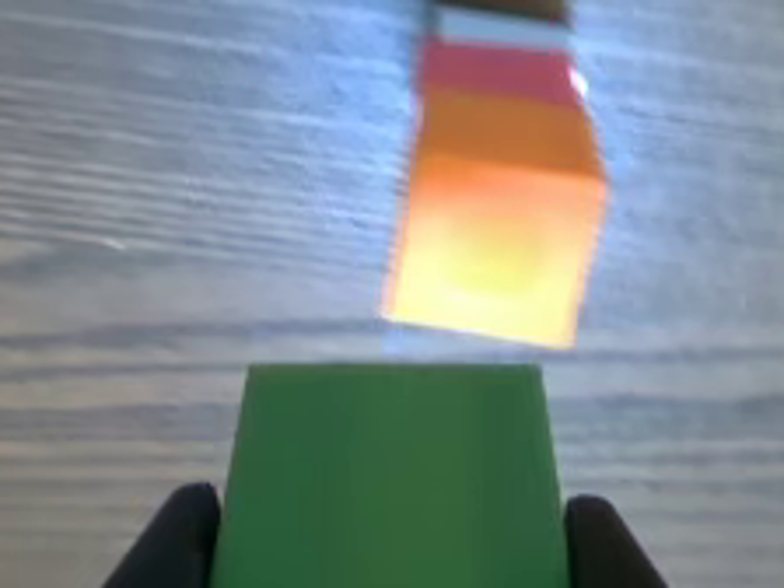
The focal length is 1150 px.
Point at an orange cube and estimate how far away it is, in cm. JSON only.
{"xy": [505, 169], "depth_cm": 15.7}
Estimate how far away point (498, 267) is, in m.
0.16
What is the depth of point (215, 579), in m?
0.08
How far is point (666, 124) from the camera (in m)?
0.23
